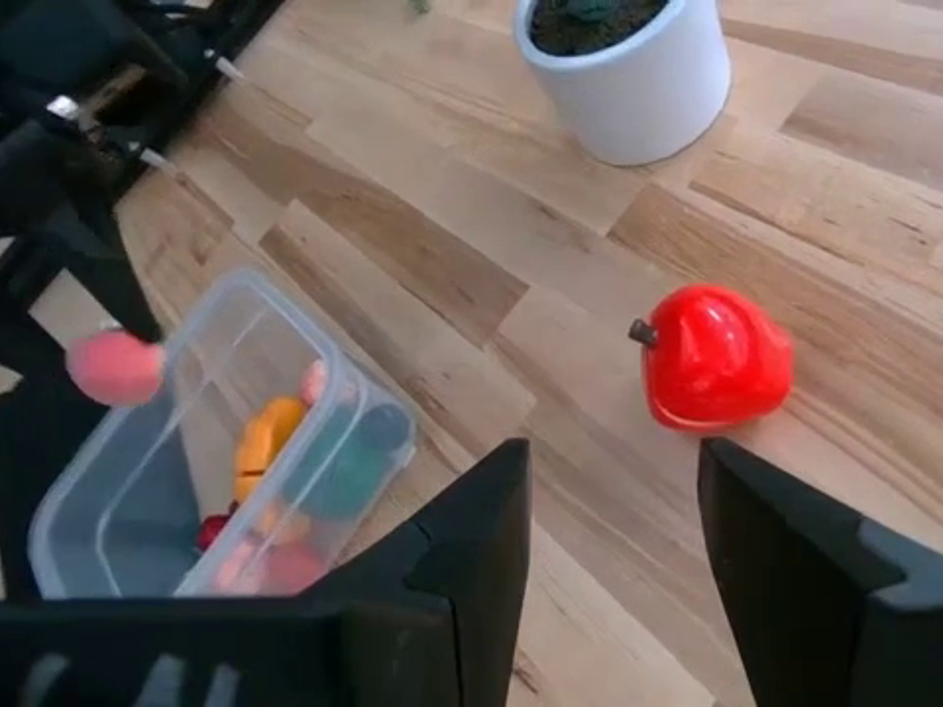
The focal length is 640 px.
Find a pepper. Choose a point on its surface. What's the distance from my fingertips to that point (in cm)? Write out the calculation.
Where the fingertips would meet: pixel (622, 465), depth ≈ 10.9 cm
Pepper: pixel (712, 362), depth ≈ 23.5 cm
Forward = object depth − fingertip depth = 23.5 − 10.9 = 12.6 cm
Right of the fingertips ≈ 4.5 cm
Down from the fingertips ≈ -1.6 cm
Straight-line distance = √(forward² + right² + down²) = √(12.6² + 4.5² + (-1.6)²) = 13.5 cm
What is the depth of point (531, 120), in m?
0.40
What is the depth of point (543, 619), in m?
0.28
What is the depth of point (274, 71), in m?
0.56
